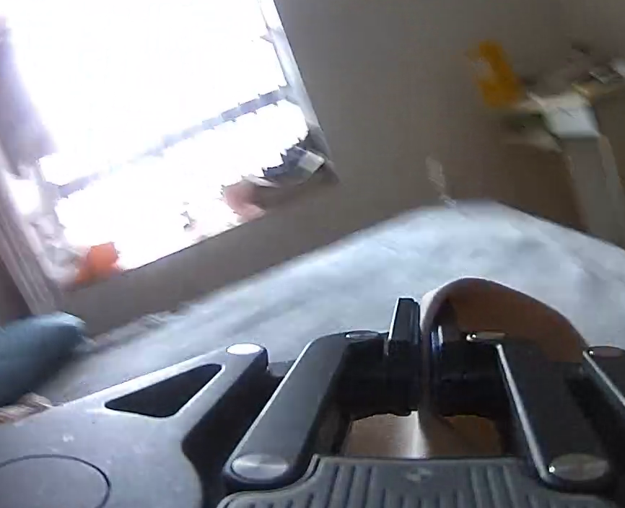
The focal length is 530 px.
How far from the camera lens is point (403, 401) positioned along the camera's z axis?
0.300 feet

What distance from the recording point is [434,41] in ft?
6.749

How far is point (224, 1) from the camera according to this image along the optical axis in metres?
2.713

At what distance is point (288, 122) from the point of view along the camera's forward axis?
9.345 feet

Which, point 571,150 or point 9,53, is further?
point 9,53

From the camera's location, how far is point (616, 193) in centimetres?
143.9

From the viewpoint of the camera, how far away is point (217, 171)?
2.891 meters

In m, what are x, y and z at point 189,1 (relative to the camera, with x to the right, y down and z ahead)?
(-0.719, -1.332, 2.658)

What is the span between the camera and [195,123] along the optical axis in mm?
2857

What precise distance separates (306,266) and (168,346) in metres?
0.435

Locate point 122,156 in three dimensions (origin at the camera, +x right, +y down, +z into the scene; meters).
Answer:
(-1.079, -0.505, 2.860)

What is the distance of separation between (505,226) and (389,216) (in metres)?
1.150

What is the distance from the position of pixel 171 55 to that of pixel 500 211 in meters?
2.213

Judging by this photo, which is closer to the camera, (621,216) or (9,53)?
(621,216)

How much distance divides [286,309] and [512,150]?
4.397 ft

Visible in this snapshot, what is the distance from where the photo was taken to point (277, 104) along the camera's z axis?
9.311 ft

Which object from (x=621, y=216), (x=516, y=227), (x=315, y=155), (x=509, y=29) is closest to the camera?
(x=516, y=227)
